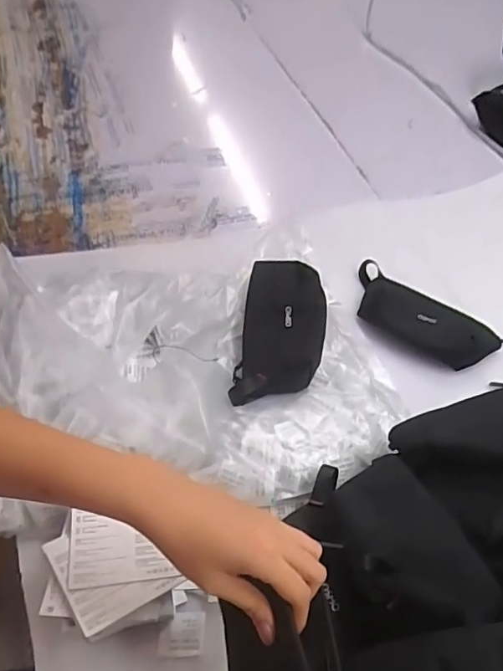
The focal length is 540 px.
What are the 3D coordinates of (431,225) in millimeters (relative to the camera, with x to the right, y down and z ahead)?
(304, -172, 952)

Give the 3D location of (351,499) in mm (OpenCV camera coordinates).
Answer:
(90, 149, 462)

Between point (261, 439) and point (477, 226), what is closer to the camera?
point (261, 439)

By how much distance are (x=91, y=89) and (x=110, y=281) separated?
60.7 cm

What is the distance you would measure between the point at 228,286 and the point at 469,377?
1.056ft

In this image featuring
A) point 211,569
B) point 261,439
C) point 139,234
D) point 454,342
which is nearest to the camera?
point 211,569

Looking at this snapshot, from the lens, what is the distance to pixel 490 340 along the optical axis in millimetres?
692

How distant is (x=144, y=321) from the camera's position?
0.633 m

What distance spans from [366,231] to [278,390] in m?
0.468

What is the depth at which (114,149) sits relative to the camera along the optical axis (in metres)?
1.061

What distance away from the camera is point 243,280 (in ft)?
2.294

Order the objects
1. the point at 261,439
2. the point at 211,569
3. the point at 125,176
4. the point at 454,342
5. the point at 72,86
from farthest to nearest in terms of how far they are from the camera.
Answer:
1. the point at 72,86
2. the point at 125,176
3. the point at 454,342
4. the point at 261,439
5. the point at 211,569

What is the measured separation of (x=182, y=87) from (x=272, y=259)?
3.736ft

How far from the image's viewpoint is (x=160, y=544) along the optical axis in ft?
1.100

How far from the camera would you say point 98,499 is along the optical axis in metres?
0.350

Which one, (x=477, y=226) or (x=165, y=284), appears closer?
(x=165, y=284)

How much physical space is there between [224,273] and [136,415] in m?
0.268

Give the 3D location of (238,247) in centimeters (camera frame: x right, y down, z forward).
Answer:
(-1.5, -11.1, 79.1)

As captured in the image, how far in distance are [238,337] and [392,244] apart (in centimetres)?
43.6

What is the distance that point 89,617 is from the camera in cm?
40.2

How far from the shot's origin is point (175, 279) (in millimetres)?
734

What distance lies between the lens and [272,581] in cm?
31.6

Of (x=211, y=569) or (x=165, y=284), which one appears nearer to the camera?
(x=211, y=569)
